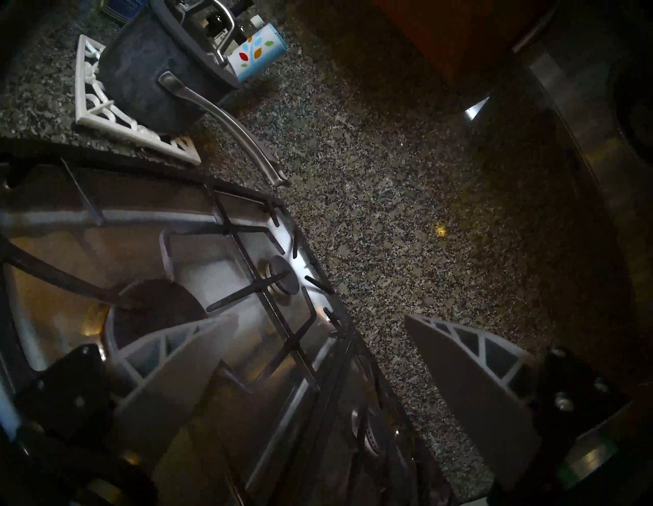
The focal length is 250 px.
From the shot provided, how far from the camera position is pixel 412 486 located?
332mm

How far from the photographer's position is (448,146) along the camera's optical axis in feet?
1.59

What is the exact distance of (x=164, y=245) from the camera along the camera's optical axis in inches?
7.61

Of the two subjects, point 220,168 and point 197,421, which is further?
point 220,168

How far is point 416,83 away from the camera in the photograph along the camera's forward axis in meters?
0.49

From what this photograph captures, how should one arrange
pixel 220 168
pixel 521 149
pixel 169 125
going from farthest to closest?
pixel 521 149, pixel 220 168, pixel 169 125

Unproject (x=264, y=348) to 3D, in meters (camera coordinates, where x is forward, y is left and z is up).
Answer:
(0.238, 0.056, -0.095)

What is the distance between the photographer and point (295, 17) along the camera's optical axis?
0.54 m

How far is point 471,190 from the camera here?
48.2 cm

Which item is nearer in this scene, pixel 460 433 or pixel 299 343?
pixel 299 343

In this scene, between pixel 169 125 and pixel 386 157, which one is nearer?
pixel 169 125

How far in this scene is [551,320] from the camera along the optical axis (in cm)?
45.5

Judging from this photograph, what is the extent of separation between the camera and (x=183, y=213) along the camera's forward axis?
23.5 centimetres

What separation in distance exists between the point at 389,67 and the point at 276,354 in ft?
1.97

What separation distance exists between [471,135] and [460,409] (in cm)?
56.0

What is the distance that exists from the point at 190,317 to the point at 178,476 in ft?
0.35

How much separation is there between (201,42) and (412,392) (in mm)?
729

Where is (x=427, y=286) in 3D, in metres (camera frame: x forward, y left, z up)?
(0.520, -0.224, -0.074)

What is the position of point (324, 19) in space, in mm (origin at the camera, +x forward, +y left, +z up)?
(520, -5, 566)

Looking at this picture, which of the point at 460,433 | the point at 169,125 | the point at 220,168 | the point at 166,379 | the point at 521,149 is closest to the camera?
the point at 166,379

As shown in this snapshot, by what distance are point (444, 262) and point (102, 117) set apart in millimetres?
589

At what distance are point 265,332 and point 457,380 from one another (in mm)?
209

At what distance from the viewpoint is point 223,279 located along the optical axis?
0.788 feet
